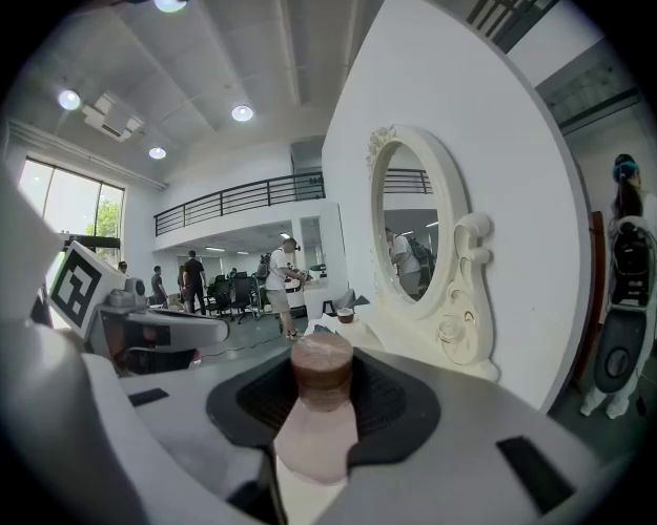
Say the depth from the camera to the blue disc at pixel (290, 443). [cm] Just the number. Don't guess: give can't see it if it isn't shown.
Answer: can't see it
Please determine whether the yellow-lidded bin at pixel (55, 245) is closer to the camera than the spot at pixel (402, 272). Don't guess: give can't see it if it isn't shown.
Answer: can't see it
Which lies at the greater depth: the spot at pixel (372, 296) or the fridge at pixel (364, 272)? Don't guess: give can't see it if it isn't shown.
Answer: can't see it
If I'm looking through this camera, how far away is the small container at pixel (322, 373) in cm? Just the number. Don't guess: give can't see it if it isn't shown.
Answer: 7.4
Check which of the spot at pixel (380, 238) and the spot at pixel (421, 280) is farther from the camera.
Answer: spot at pixel (380, 238)
